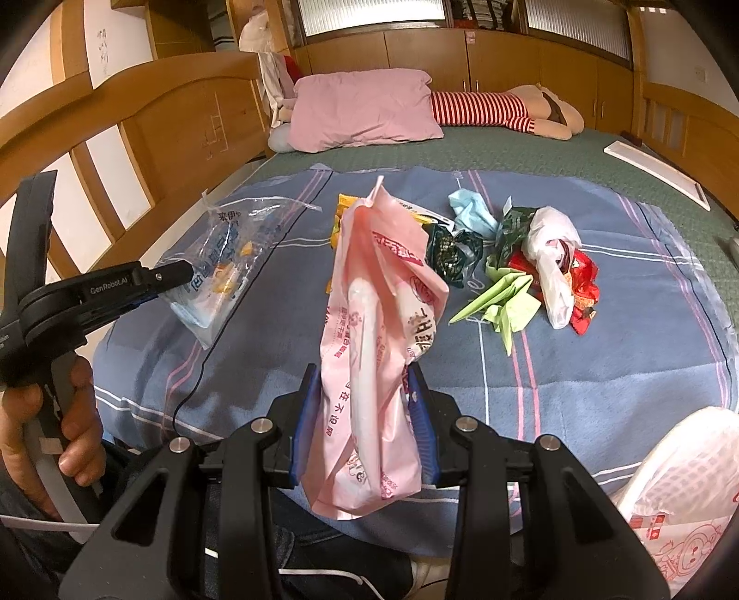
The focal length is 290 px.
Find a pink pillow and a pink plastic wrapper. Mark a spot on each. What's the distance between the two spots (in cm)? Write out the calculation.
Pink pillow: at (365, 111), depth ≈ 76.0 cm
Pink plastic wrapper: at (374, 332), depth ≈ 10.0 cm
Difference in the image plane ≈ 61.1 cm
Depth difference = 76.0 − 10.0 = 66.0 cm
Total distance = √(difference in the image plane² + depth difference²) = √(61.1² + 66.0²) = 89.9 cm
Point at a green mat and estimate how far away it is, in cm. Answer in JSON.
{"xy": [508, 147], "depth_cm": 66.1}
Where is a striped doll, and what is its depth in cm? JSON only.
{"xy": [485, 108], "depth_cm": 82.0}
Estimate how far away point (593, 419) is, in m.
0.168
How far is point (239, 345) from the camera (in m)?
0.289
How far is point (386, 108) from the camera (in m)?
0.759
